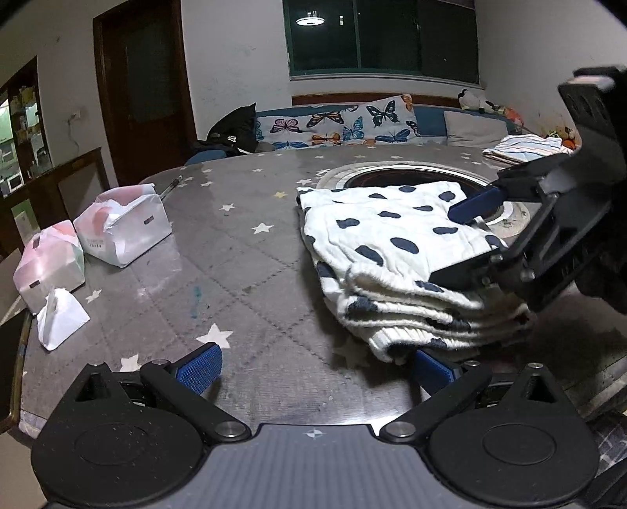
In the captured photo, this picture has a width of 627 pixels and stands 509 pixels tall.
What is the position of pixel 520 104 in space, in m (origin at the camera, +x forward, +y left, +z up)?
(1.886, -1.931, 1.607)

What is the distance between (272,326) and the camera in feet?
0.650

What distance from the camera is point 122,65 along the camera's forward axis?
1683 mm

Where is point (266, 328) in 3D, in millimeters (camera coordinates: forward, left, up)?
(197, 34, -37)

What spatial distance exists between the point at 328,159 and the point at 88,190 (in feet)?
9.328

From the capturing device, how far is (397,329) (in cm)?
14.7

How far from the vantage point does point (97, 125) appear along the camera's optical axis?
5.990 feet

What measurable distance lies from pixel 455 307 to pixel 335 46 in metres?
3.098

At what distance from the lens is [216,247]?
0.298 metres

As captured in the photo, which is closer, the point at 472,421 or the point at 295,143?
the point at 472,421

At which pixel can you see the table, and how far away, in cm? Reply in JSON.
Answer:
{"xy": [234, 274], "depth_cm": 25.3}

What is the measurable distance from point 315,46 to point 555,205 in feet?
10.041

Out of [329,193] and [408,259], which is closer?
[408,259]

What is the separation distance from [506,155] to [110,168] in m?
2.926

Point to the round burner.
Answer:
[396, 178]

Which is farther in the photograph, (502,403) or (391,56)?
(391,56)

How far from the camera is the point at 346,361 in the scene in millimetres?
170

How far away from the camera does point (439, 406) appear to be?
69 millimetres

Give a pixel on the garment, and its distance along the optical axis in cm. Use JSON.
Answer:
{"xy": [396, 255], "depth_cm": 18.4}

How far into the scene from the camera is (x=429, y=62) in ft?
7.613
